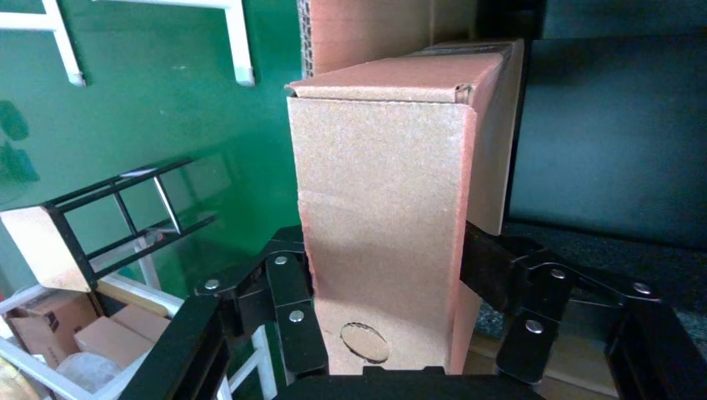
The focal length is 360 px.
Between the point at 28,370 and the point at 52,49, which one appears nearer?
the point at 28,370

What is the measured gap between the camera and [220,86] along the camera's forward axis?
135.5 centimetres

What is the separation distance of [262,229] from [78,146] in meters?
1.319

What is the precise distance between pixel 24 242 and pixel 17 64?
1.278 metres

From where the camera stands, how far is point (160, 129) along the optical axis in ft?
5.413

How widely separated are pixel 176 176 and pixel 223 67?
70.3cm

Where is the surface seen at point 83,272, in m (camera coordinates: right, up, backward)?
(-0.899, -0.228, -1.194)

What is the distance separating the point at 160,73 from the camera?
4.836 feet

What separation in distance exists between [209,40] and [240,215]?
751 millimetres

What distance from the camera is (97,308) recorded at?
1.503 meters

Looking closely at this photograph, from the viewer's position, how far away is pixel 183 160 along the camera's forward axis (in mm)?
1658

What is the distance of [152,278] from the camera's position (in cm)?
209.6

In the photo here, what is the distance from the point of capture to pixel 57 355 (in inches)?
52.91

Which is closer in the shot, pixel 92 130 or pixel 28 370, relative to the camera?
pixel 28 370

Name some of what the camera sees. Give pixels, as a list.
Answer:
- small box (383, 192)

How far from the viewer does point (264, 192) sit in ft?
5.010

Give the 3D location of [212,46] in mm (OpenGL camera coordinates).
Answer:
(-506, 563, -1283)

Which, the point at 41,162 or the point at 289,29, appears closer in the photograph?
the point at 289,29
